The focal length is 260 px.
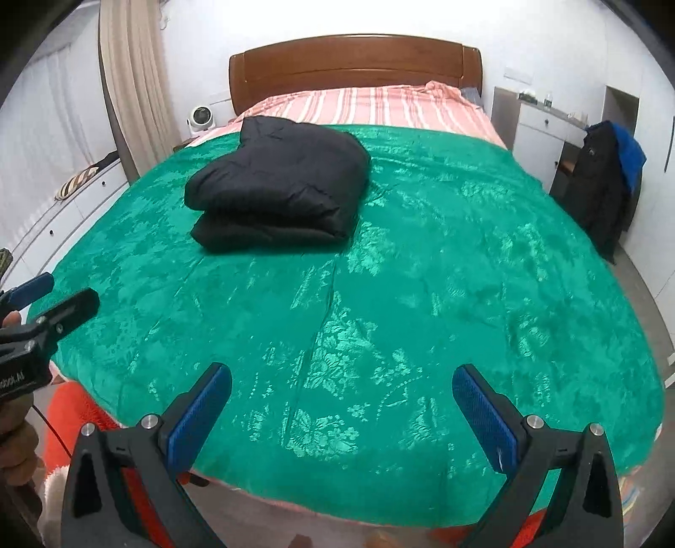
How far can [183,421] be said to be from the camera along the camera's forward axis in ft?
0.213

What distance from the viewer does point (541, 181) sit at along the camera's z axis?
1.302 m

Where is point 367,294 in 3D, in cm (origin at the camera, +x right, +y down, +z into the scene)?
(3.7, 0.6, 32.2)

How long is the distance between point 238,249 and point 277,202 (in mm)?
117

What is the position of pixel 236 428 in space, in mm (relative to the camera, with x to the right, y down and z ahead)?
(-98, 135, 214)

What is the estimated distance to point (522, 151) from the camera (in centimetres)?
121.6

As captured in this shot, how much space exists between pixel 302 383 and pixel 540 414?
26.1cm

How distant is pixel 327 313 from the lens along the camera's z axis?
305 millimetres

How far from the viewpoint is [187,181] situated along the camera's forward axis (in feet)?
1.091

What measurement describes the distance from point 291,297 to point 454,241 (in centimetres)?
26.7

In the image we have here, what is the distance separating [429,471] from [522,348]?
0.180 m

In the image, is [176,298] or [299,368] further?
[176,298]

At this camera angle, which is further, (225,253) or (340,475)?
(225,253)

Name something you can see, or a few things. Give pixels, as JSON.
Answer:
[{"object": "chair", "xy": [603, 190]}]

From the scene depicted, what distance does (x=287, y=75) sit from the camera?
4.669 ft

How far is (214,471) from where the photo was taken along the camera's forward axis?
0.182 m

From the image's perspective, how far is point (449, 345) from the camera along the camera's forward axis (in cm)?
26.6

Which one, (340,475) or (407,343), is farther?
(407,343)
